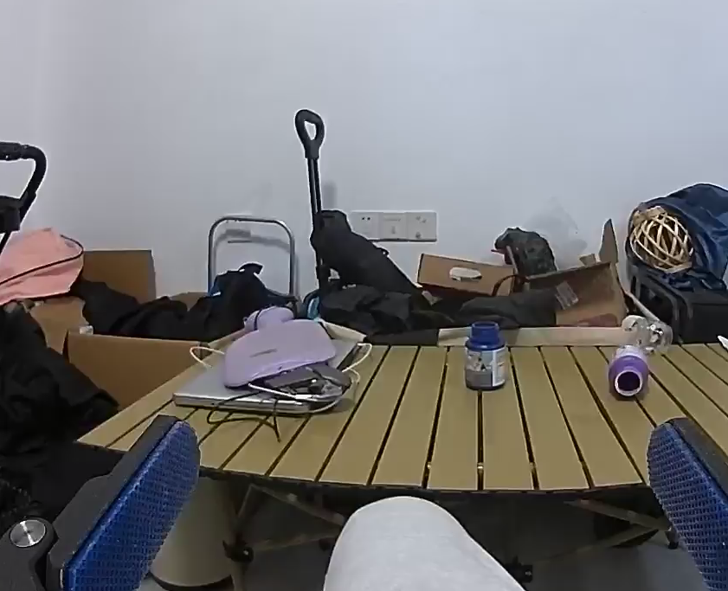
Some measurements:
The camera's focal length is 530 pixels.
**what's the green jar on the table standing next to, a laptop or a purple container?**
jar is blue, not green; purple container's to its right

**For this image, is the surface at 298,559 less than 23 in away from the camera?**
nope

**Compute the depth of the spot seen at 629,375 in camera coordinates. Round it.**
approx. 28 in

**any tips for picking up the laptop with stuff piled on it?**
clear the case and cables first

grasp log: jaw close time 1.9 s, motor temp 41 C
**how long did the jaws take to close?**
1.9 s

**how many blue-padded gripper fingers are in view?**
There are two of them.

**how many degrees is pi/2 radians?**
90 degrees

